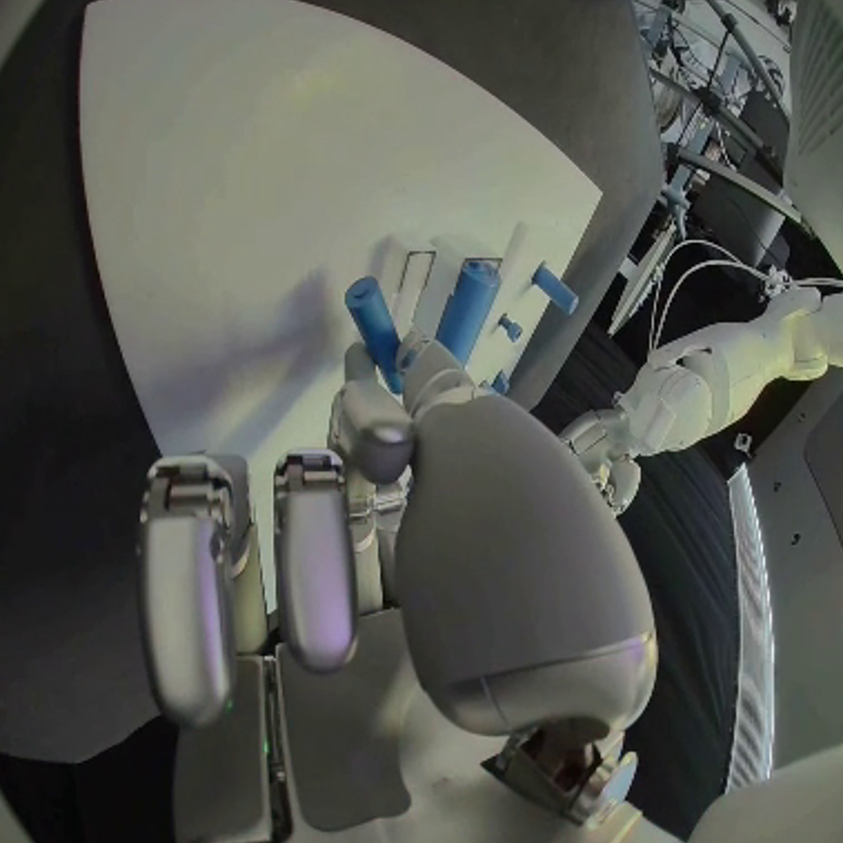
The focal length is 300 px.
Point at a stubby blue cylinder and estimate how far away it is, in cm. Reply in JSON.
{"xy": [468, 310], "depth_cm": 15.6}
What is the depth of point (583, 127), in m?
0.165
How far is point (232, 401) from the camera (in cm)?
11.3
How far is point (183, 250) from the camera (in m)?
0.066
